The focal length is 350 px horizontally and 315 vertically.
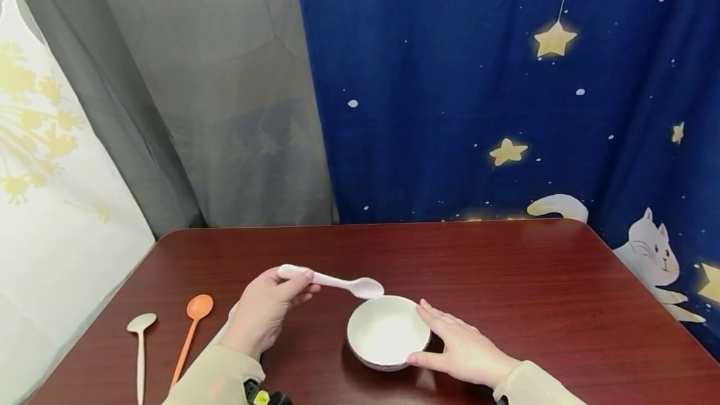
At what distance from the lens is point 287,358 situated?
0.545 meters

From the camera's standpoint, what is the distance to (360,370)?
52.9 cm

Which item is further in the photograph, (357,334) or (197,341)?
(197,341)

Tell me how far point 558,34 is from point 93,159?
845 millimetres

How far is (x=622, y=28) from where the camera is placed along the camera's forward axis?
1.733ft

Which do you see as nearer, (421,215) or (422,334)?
(422,334)

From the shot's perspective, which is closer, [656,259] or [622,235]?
[656,259]

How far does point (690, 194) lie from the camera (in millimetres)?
510

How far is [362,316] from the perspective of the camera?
21.09 inches

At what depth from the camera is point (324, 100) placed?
63.6cm

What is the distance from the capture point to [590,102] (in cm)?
61.8

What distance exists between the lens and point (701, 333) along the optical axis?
523 millimetres

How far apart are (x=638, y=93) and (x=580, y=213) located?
324 mm

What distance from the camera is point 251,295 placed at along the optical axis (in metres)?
0.453

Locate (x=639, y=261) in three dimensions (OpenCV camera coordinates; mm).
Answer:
(558, 131, 648)

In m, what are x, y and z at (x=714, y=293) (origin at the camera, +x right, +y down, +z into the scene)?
(0.549, 0.157, 0.494)

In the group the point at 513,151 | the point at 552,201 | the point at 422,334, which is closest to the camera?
the point at 422,334

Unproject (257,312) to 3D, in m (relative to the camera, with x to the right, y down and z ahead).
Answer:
(-0.119, 0.143, 0.433)

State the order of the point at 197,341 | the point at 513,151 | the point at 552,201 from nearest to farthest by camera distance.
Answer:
the point at 197,341
the point at 513,151
the point at 552,201

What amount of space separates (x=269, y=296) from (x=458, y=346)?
252 millimetres

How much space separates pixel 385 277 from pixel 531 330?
270 mm

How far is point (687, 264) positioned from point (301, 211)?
2.446ft

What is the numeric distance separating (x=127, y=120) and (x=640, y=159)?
39.75 inches
